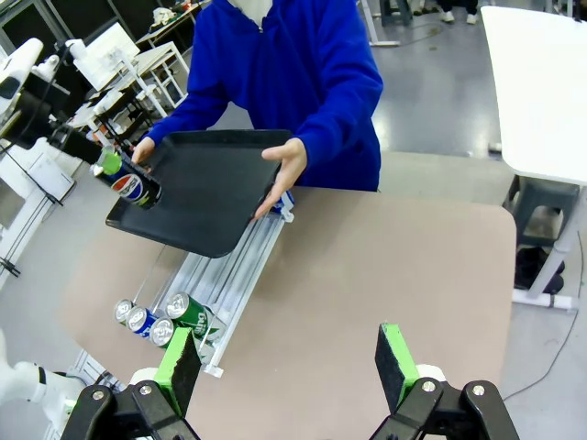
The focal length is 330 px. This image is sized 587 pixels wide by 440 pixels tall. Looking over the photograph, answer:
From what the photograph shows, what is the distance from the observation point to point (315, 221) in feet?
2.343

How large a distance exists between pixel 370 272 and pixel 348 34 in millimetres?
478

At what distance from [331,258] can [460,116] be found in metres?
1.914

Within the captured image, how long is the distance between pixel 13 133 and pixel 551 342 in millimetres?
1789

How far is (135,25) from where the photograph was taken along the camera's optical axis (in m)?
3.640

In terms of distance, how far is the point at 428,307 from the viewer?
52.3cm

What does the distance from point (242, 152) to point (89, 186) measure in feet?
10.552

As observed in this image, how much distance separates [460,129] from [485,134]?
0.564 feet

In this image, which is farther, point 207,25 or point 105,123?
point 105,123

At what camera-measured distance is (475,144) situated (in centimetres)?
182.4

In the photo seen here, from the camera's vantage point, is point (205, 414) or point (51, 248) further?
point (51, 248)

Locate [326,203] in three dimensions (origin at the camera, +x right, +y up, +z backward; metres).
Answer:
(0.071, 0.052, -0.735)

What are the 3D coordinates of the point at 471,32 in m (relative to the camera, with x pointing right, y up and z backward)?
(1.824, 1.992, -2.649)

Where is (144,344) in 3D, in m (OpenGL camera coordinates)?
(-0.344, -0.271, -0.678)

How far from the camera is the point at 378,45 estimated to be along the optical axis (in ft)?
9.615

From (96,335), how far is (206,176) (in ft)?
1.746

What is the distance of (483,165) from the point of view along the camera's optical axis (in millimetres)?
1714

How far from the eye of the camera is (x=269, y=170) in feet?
1.966

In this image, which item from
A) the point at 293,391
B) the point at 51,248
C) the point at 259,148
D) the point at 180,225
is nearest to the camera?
the point at 293,391

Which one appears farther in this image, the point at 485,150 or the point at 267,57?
the point at 485,150

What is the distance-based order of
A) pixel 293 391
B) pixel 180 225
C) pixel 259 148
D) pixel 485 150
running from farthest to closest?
pixel 485 150
pixel 259 148
pixel 180 225
pixel 293 391

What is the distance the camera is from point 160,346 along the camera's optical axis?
0.489m

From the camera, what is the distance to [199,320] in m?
0.545
